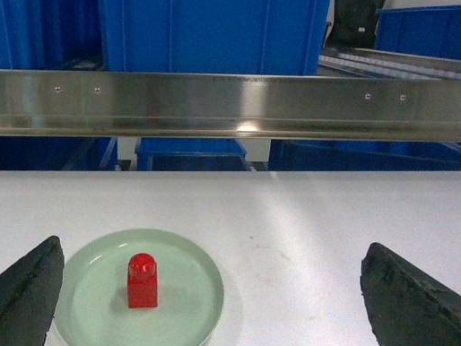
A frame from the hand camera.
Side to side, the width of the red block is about 0.030 m.
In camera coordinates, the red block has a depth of 0.361 m.
